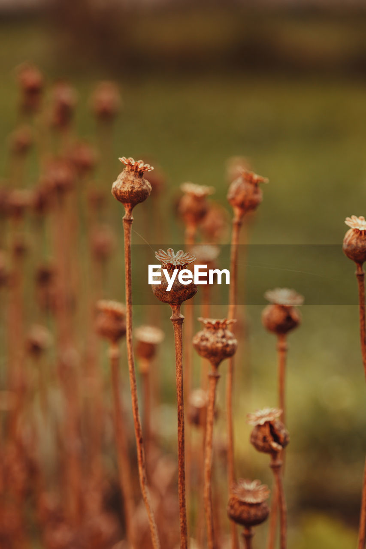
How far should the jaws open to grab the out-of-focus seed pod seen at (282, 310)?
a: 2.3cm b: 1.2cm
a
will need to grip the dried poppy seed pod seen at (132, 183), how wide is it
1.9cm
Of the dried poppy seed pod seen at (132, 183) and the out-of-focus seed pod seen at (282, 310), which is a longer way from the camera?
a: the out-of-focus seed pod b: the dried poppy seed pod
a
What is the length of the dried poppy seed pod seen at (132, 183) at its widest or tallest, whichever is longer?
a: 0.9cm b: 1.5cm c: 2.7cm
c
